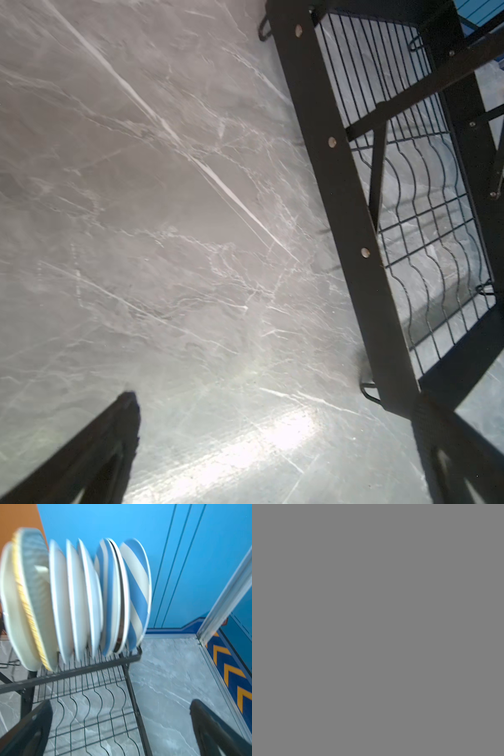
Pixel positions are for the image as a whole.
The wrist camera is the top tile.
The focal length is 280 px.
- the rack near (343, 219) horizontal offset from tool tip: Right 63 mm.
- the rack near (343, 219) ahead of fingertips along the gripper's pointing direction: 181 mm.
